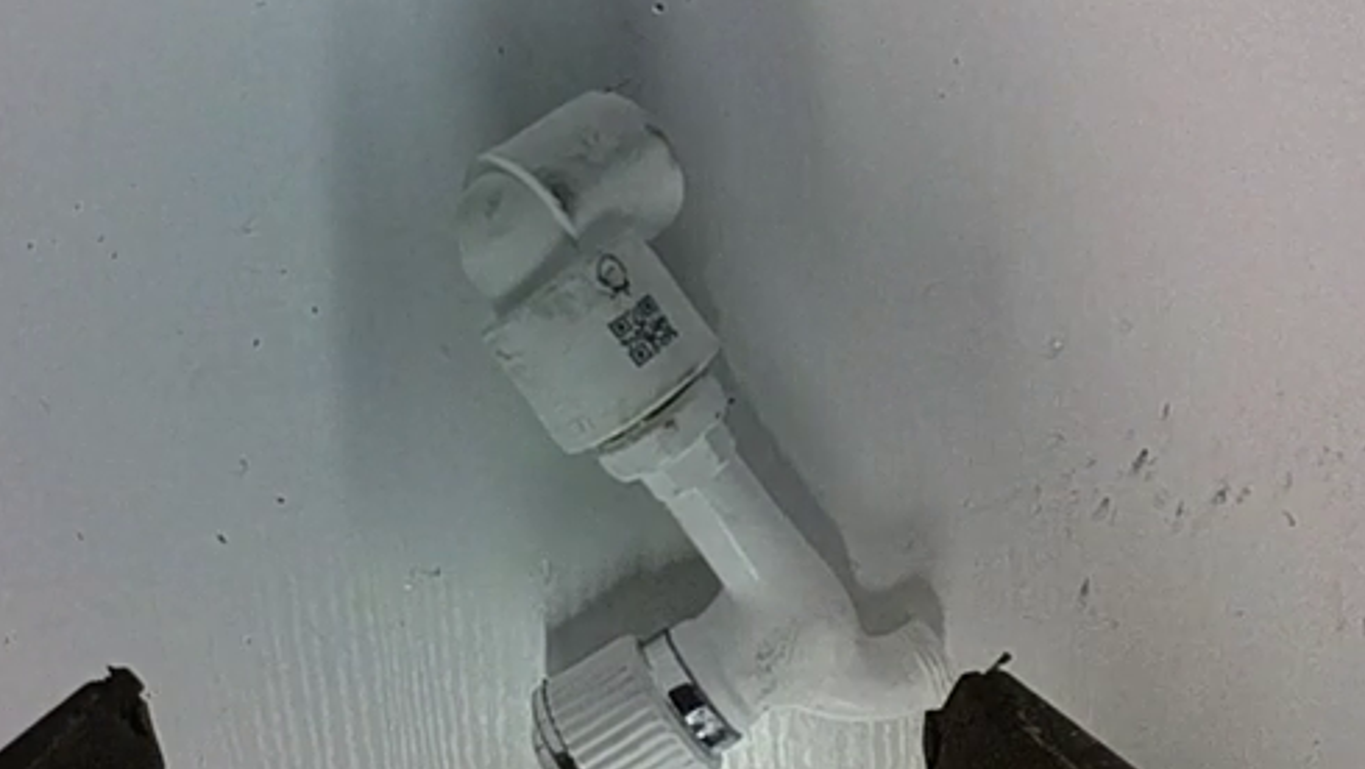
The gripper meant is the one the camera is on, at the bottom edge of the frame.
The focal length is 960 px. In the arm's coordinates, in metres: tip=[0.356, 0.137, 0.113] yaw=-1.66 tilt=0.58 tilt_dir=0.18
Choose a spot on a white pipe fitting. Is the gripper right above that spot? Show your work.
White pipe fitting: at (597, 332)
Spot straight below the gripper: (642, 541)
Error right in the image ≈ -0.005 m
Error up in the image ≈ 0.046 m
Image right, in the arm's axes = (cos(yaw), sin(yaw)) = (cos(-1.66), sin(-1.66)) = (-0.089, -0.996)
Image up, in the arm's axes = (-sin(yaw), cos(yaw)) = (0.996, -0.089)
Move = error right × image right + error up × image up = -0.005 × (-0.089, -0.996) + 0.046 × (0.996, -0.089) = (0.046, 0.001) m
New position = tip + move = (0.356, 0.137) + (0.046, 0.001) = (0.402, 0.138) m
Distance to move = √(0.046² + 0.001²) = 0.046 m
Lined up (within 0.02 m)? 0.046 ≥ 0.02, so no
